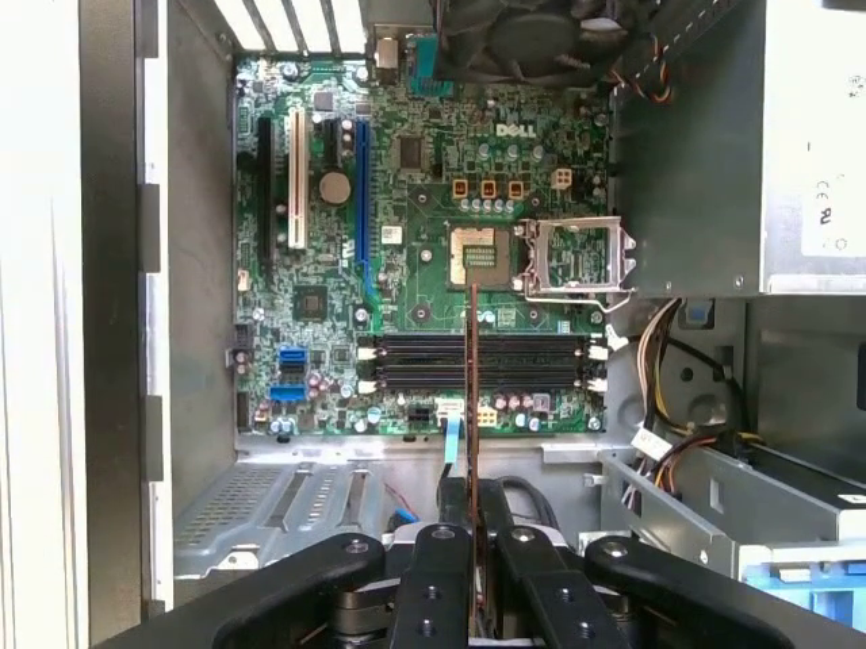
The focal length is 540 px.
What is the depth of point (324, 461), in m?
0.362
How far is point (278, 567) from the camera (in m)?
0.101
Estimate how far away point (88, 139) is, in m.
0.186
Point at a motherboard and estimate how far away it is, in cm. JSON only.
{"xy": [395, 188], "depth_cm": 35.0}
